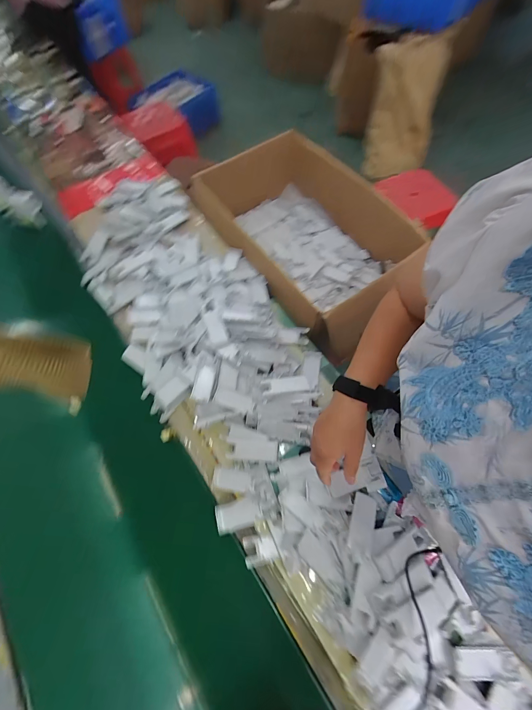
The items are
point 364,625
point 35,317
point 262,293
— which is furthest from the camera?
point 35,317

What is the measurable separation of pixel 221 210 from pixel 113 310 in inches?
14.03

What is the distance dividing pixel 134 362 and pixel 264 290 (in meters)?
0.345

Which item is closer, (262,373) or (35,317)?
(262,373)

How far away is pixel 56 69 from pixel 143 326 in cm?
146.5

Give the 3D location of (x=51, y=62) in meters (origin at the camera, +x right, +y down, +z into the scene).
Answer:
(-0.931, -1.270, 1.299)

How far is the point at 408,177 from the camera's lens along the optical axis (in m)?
1.262

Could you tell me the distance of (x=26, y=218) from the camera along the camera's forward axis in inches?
34.85

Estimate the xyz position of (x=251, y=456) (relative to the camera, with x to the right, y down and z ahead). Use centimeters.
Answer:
(-2.8, 19.4, 57.4)

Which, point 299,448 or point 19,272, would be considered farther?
point 19,272

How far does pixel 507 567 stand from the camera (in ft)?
0.734

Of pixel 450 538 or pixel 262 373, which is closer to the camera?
pixel 450 538

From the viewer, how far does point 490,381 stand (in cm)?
21.7

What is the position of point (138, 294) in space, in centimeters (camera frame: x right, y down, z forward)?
(-31.5, -15.1, 74.1)

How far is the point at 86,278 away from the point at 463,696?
1.082 metres

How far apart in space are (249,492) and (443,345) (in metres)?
0.441

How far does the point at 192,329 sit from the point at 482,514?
22.01 inches

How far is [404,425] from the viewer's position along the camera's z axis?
0.889ft

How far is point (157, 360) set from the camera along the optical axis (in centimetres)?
65.7

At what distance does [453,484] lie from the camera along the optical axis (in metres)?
0.250

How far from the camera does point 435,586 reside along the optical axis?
1.558 feet

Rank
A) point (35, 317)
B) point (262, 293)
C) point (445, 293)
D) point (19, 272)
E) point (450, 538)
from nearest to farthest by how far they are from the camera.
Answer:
point (445, 293) → point (450, 538) → point (262, 293) → point (19, 272) → point (35, 317)

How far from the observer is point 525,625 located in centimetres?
21.5
